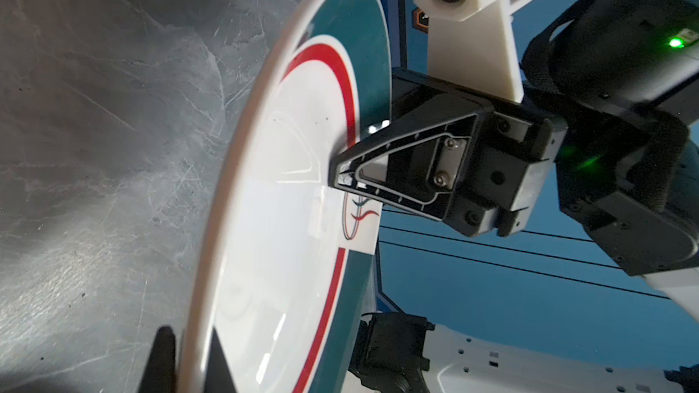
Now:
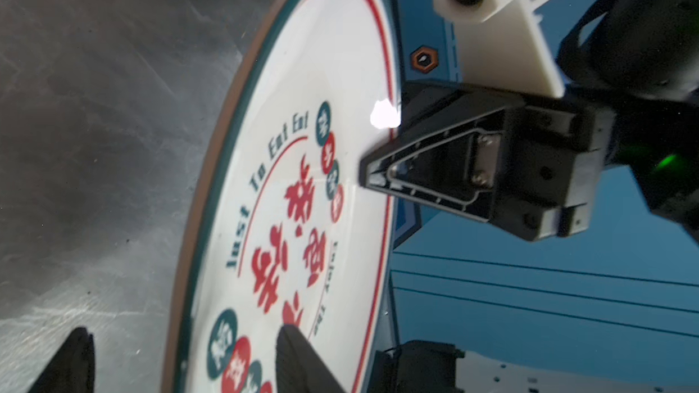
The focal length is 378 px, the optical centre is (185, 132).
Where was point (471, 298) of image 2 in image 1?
[452, 254]
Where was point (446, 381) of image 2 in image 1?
[414, 350]
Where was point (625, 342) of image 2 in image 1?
[595, 299]
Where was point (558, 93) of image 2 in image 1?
moved
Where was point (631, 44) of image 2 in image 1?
moved
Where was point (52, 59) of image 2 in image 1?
out of view
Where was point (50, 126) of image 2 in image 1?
out of view
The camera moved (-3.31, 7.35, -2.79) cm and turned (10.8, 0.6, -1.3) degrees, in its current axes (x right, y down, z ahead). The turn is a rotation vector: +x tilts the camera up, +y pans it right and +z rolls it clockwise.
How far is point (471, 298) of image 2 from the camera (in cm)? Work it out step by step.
In image 1: (452, 254)
Lens distortion: small, but non-square pixels can throw off triangulation
Depth ≈ 69.4 cm
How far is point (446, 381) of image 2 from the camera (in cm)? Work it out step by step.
In image 1: (414, 350)
Lens distortion: small, but non-square pixels can throw off triangulation
Depth ≈ 42.9 cm
